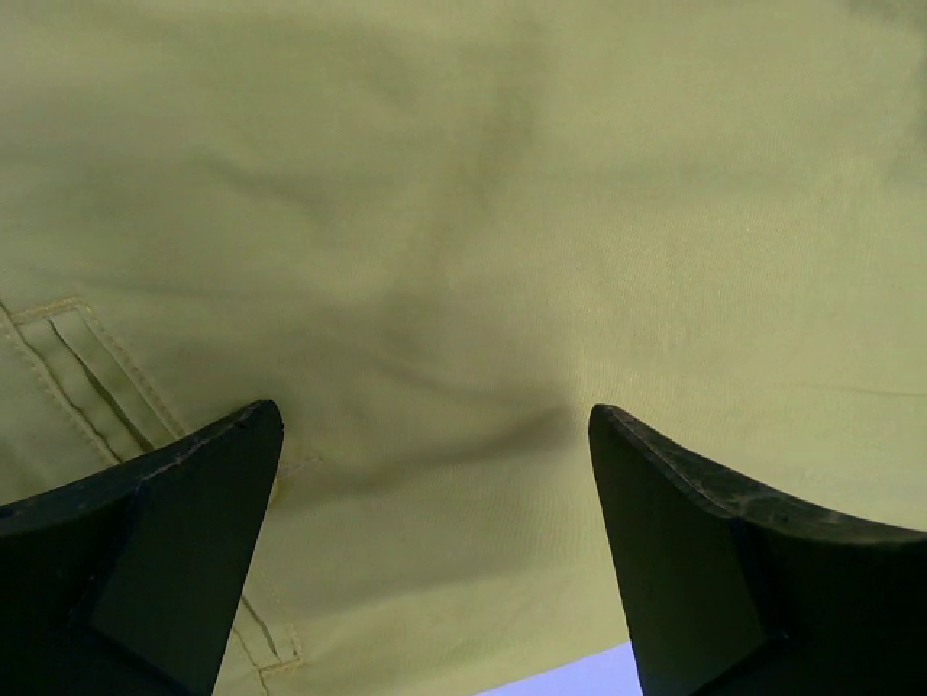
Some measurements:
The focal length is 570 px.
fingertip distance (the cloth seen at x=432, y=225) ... 5 cm
